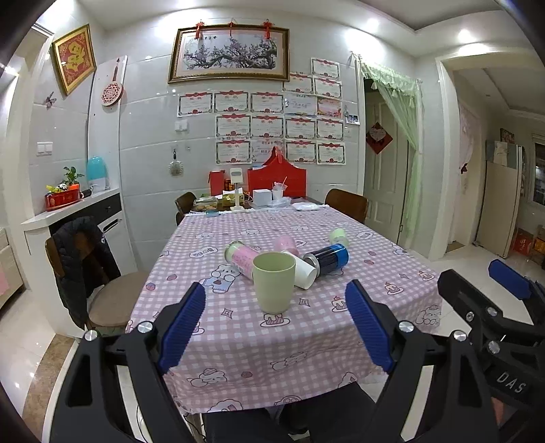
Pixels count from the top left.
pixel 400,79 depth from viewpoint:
61 inches
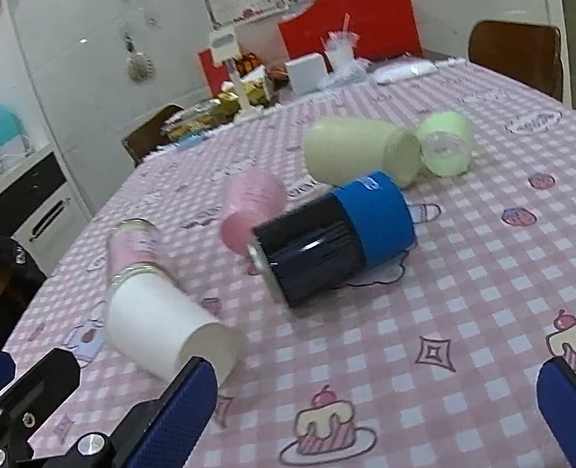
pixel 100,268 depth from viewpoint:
20 inches
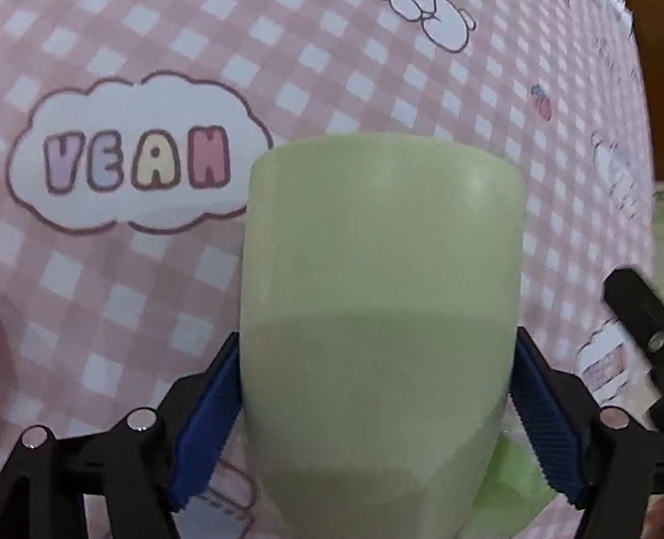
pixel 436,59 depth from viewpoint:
7 inches
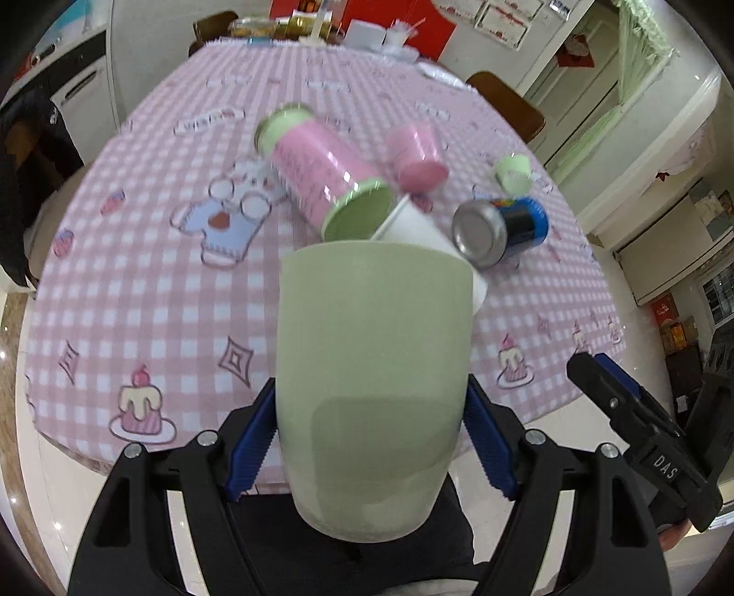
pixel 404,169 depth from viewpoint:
10 inches
